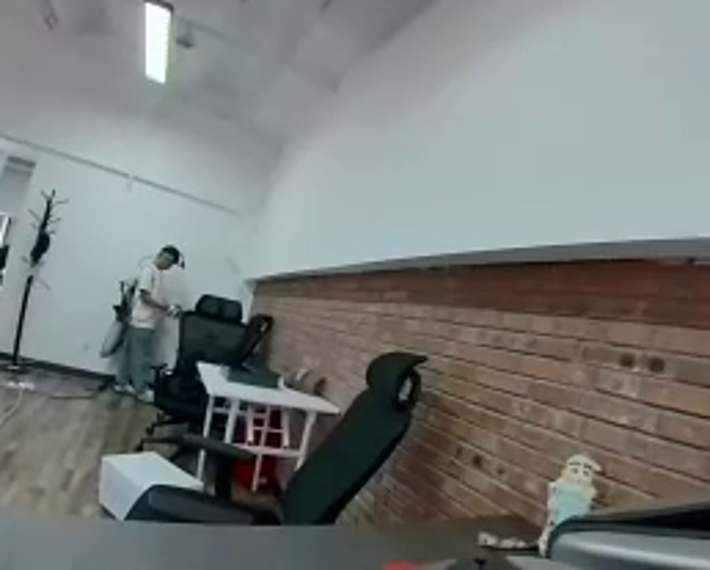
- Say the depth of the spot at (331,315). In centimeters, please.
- 242.3 cm
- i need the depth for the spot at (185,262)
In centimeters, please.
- 467.4 cm
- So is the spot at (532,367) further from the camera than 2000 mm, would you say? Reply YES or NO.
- NO
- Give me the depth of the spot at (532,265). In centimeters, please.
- 111.8 cm
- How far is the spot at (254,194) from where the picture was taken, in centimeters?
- 496.9 cm
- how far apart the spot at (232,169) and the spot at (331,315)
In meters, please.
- 3.133 m
